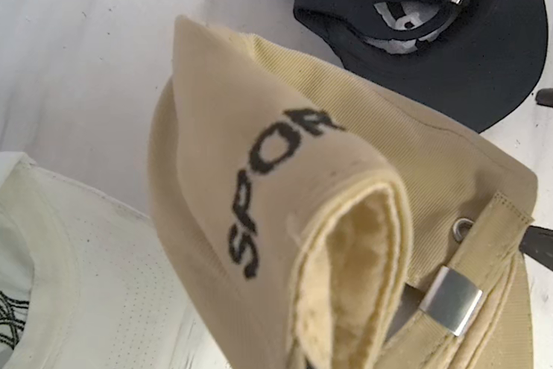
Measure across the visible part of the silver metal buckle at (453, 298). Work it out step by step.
True size ≈ 2.1 cm
Edge pixels: (438, 324), (466, 277)
Size in pixels = sqrt((466 - 438)^2 + (324 - 277)^2) = 55 px
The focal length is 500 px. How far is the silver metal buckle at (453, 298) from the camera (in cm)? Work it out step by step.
Depth = focal length * true size / size in pixels = 500 * 2.1 / 55 = 19.1 cm
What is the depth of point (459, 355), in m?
0.199
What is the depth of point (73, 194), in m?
0.309
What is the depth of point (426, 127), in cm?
22.0
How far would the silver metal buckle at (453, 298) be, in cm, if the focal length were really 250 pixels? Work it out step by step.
Depth = focal length * true size / size in pixels = 250 * 2.1 / 55 = 9.5 cm
